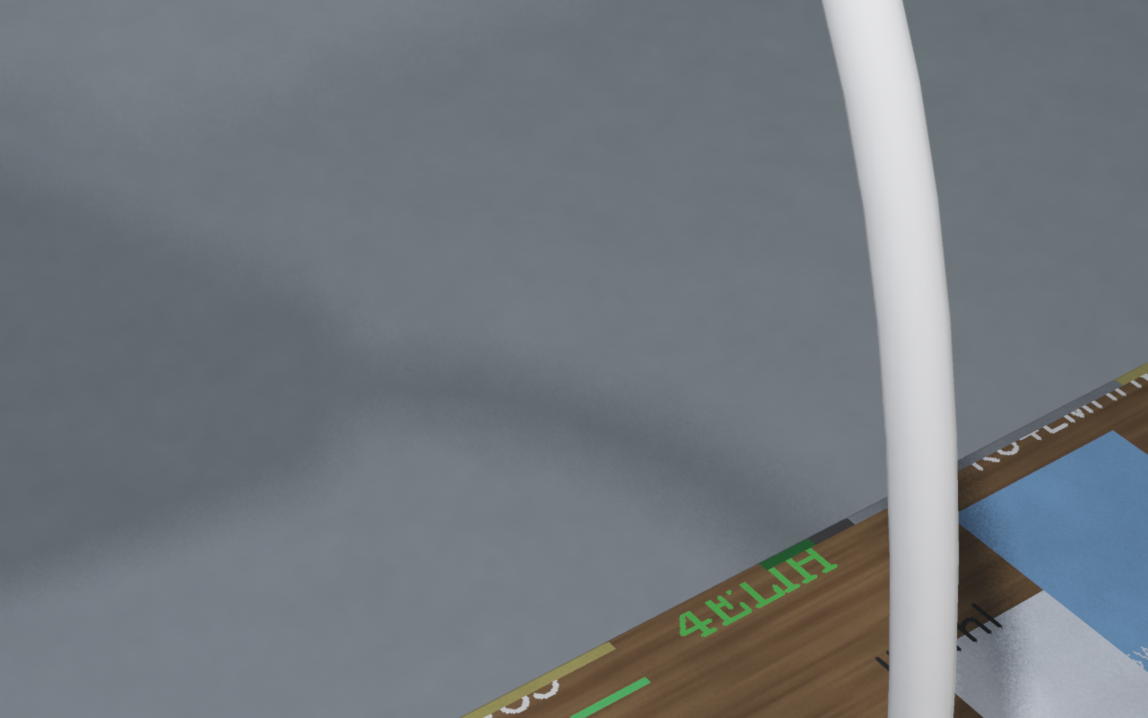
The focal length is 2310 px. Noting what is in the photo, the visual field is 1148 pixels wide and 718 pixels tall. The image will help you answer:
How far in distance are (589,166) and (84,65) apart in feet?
1.547

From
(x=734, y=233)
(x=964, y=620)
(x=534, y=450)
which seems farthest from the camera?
(x=734, y=233)

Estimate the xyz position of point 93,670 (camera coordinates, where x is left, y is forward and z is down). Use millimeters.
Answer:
(304, 1464, 197)

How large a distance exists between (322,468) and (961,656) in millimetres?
1028

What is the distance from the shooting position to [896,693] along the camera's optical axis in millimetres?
438

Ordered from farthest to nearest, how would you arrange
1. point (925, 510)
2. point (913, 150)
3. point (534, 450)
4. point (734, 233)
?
point (734, 233) > point (534, 450) > point (925, 510) > point (913, 150)

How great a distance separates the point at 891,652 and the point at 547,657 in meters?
1.053

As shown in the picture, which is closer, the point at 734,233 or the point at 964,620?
the point at 964,620

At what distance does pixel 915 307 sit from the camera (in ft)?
1.265

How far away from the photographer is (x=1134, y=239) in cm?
185.2

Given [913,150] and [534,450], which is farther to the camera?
[534,450]

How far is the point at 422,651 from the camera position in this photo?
1480mm

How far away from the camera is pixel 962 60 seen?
2.069 metres

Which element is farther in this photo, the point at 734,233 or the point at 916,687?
the point at 734,233

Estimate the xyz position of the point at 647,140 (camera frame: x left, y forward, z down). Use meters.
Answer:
(-0.062, 1.959, -0.185)

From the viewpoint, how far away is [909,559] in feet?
1.366

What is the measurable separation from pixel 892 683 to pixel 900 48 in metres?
0.133

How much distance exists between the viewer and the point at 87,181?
190.1 cm

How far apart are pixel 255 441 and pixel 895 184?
4.273 ft

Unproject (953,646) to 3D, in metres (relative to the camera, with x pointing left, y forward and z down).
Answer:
(-0.071, 0.432, 0.054)

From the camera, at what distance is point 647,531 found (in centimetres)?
157.2

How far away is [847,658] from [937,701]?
0.195 m

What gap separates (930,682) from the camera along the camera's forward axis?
17.04 inches
